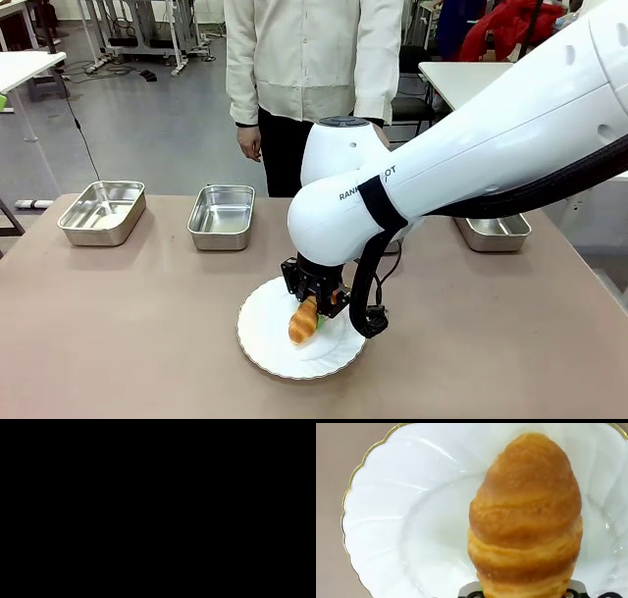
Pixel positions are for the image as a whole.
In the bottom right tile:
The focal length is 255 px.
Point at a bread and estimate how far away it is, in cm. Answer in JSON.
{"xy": [525, 529], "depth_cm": 9.2}
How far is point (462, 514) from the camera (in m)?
0.138
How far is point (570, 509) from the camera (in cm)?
9.5
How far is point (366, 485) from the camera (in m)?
0.122
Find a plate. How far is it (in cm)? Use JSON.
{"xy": [411, 508], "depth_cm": 13.4}
